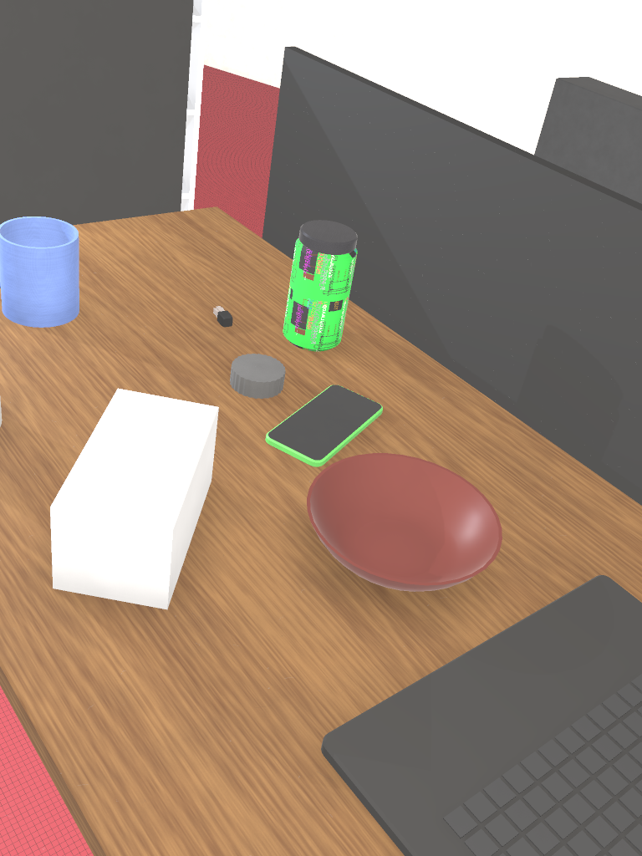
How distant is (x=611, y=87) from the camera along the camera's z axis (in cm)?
355.2

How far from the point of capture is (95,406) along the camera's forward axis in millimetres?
894

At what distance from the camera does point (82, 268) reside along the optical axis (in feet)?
3.737

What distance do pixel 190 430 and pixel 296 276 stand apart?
33.2 cm

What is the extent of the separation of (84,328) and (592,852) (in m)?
0.749

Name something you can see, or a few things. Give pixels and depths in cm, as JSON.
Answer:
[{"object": "plug", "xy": [223, 317], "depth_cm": 106.2}, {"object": "phone", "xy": [324, 425], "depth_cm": 91.3}]

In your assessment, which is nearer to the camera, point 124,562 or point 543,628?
point 124,562

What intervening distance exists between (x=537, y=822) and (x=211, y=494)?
0.393m

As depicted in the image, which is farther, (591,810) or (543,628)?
(543,628)

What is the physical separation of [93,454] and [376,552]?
0.259 meters

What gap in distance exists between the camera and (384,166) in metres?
1.214

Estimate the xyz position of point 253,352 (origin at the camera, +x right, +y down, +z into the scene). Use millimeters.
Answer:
(-79, -89, 1031)

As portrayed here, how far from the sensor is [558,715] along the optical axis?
645 millimetres

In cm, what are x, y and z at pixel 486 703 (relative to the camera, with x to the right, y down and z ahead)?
(12.2, 20.3, 64.4)

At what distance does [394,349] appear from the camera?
3.568 ft

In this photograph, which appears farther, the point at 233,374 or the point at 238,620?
the point at 233,374

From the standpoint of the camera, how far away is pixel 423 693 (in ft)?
2.108

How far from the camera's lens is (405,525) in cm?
80.8
